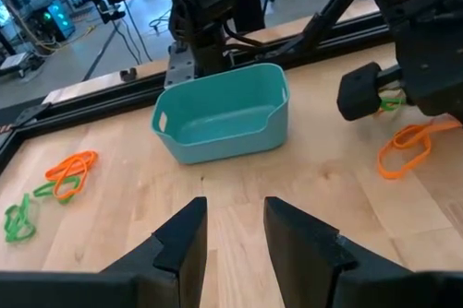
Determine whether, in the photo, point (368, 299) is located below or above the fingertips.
below

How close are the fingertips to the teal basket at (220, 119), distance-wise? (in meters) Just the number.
0.299

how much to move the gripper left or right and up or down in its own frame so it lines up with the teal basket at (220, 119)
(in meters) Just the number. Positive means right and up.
0.001, -0.027

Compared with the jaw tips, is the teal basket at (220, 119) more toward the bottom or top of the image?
top

